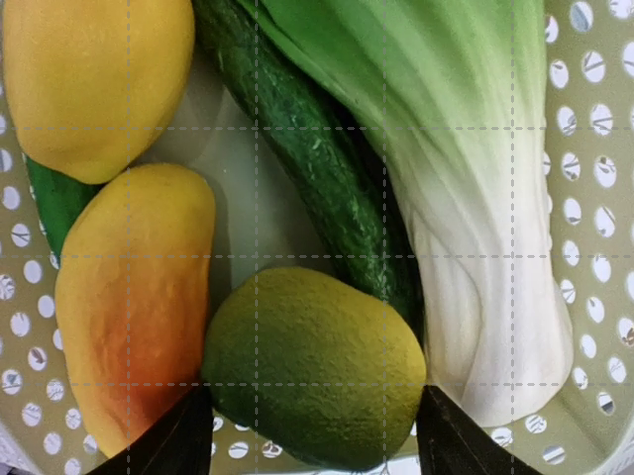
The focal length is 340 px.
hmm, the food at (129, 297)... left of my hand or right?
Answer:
left
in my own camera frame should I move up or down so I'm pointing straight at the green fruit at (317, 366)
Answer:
up
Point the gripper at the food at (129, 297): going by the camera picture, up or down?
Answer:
up
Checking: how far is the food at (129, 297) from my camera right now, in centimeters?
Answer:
8.0
